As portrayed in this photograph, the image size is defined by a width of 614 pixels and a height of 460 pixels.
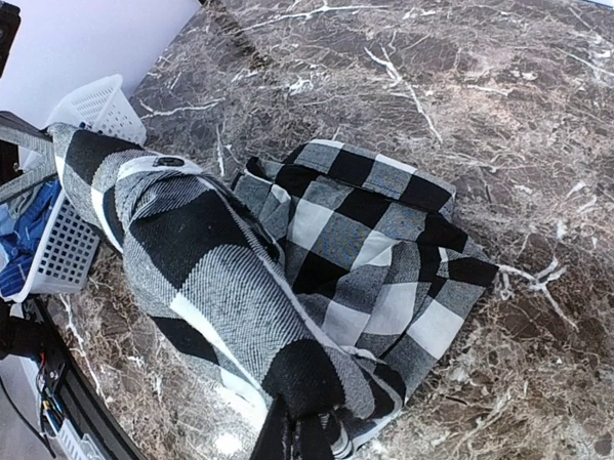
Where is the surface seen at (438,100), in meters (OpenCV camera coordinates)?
(0.131, -0.127, 0.315)

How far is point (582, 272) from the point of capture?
0.691 feet

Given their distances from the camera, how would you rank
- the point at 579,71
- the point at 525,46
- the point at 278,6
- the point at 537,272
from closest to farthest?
the point at 537,272, the point at 579,71, the point at 525,46, the point at 278,6

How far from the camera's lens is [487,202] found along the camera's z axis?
26.3 cm

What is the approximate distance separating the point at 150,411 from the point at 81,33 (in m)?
0.66

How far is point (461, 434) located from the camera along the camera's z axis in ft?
0.68

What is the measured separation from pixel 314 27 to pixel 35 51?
50.1 centimetres

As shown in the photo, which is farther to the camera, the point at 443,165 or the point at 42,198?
the point at 42,198

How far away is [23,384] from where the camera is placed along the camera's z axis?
433 mm

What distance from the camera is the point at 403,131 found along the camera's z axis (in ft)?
1.05

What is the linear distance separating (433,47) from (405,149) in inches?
5.61

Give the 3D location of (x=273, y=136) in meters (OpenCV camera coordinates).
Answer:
(-0.038, -0.105, 0.386)

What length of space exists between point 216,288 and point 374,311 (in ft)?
0.54

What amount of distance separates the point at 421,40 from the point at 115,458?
60.8 centimetres

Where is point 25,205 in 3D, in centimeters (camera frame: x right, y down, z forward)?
(-48.3, -4.2, 46.6)

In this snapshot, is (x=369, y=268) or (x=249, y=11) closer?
(x=369, y=268)

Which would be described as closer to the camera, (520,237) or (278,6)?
(520,237)

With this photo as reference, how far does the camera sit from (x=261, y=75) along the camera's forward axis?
43.9cm

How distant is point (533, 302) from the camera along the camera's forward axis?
221mm

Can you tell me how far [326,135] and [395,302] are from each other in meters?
0.19

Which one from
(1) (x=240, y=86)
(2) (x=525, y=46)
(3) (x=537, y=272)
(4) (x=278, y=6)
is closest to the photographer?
(3) (x=537, y=272)

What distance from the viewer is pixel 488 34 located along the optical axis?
31.9cm

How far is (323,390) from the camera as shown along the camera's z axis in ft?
0.29
